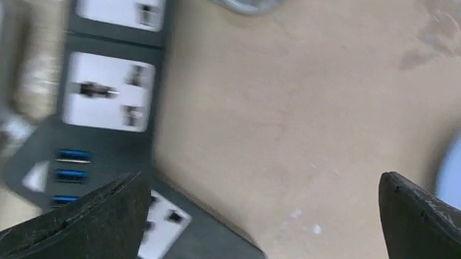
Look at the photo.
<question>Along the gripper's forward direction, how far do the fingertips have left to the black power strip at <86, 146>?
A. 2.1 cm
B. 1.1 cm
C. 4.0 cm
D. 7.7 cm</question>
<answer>C.</answer>
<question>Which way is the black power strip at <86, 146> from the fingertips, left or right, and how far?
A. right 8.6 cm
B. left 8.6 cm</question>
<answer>B.</answer>
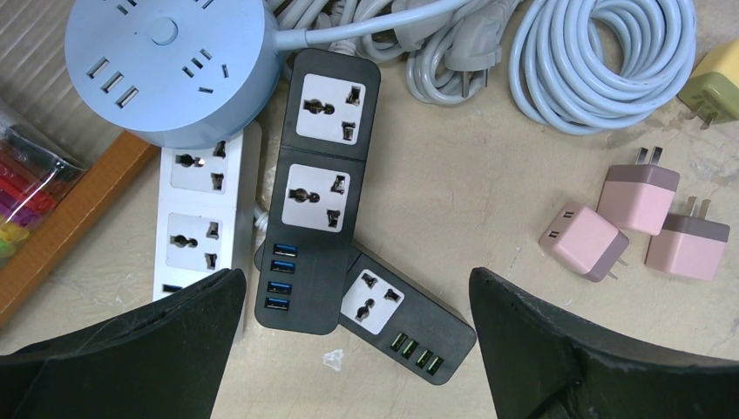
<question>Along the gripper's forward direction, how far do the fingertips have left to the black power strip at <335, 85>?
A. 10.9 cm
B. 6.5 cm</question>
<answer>A.</answer>
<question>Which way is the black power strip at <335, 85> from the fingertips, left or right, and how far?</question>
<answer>Left 1.4 cm</answer>
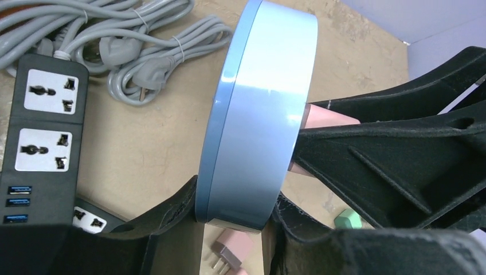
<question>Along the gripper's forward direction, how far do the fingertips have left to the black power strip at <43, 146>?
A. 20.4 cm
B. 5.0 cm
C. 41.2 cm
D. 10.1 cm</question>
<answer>B.</answer>
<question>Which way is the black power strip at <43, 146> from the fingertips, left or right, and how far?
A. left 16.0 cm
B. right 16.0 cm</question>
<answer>A.</answer>
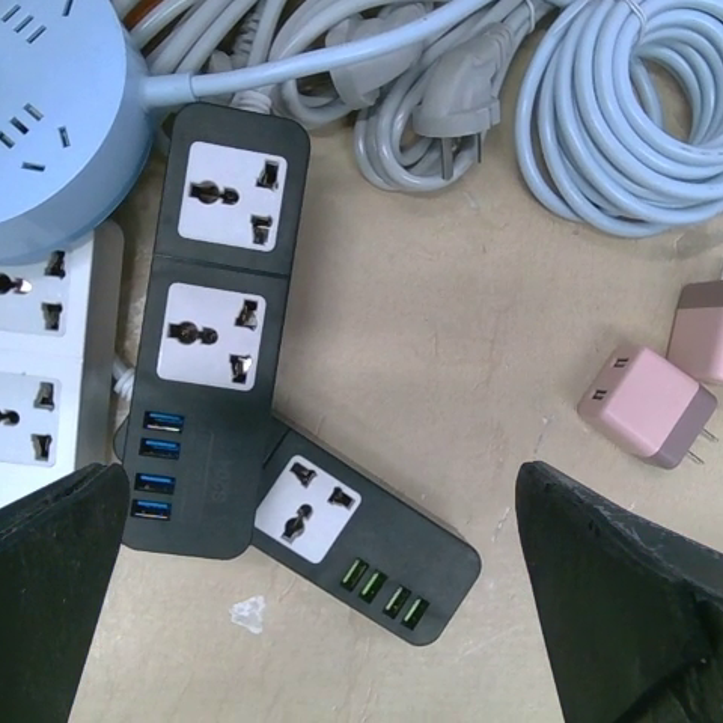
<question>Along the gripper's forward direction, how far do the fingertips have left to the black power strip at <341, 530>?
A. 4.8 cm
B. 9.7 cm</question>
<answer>A.</answer>
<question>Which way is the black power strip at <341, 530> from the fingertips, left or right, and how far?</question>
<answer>Right 0.3 cm</answer>
